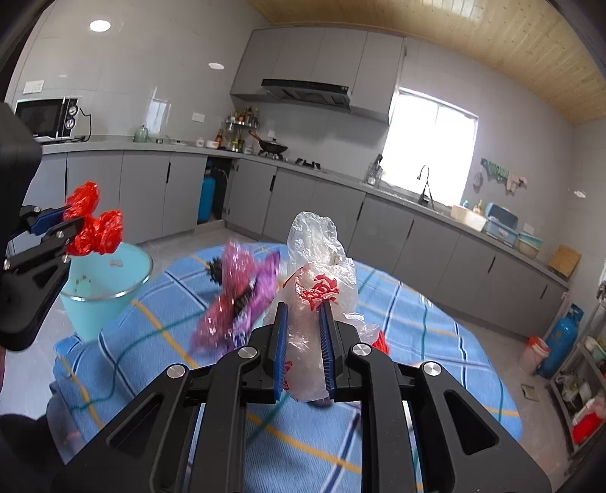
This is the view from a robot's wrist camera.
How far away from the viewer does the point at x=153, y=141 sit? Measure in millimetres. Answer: 1601 millimetres
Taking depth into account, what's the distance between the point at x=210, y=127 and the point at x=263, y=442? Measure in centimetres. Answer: 272.5 centimetres
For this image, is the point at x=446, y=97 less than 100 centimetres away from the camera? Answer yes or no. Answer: no
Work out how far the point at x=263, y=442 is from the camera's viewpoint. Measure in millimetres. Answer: 147 millimetres
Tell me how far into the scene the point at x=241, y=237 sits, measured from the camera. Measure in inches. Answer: 86.9 inches
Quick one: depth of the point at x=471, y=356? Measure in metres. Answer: 0.293 metres
